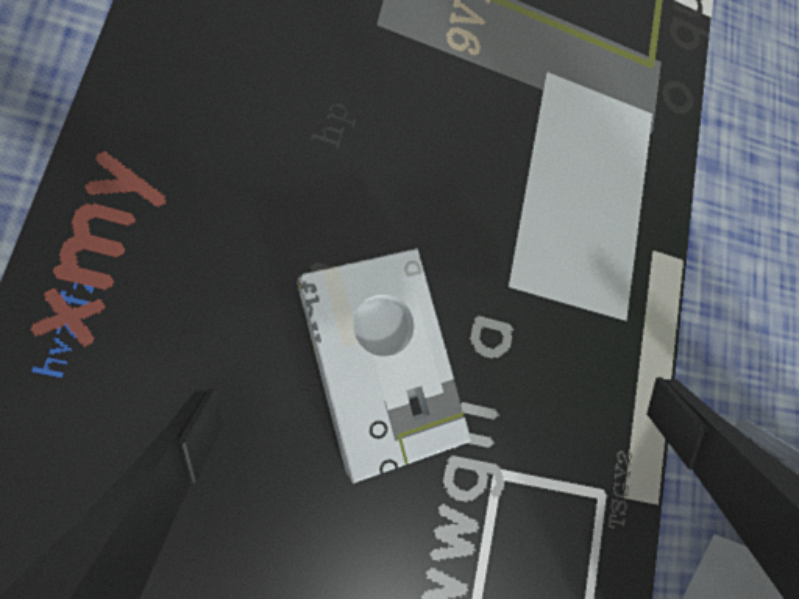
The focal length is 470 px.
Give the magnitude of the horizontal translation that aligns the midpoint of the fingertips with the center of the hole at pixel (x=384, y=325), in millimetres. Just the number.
23
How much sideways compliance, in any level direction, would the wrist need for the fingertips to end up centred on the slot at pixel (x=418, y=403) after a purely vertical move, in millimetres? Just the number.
6
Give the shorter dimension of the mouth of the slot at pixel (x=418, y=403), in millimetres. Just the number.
6
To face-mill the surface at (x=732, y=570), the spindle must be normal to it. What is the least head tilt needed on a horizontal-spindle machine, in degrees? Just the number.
0
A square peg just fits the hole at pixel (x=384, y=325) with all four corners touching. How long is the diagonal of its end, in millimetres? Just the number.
20
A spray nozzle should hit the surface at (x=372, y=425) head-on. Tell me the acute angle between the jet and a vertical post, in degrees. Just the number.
0
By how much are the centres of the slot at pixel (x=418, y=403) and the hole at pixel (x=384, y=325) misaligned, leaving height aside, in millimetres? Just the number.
27
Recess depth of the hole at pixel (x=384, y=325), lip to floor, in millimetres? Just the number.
8
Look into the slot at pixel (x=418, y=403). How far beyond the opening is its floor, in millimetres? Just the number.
9
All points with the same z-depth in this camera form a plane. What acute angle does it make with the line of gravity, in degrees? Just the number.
74
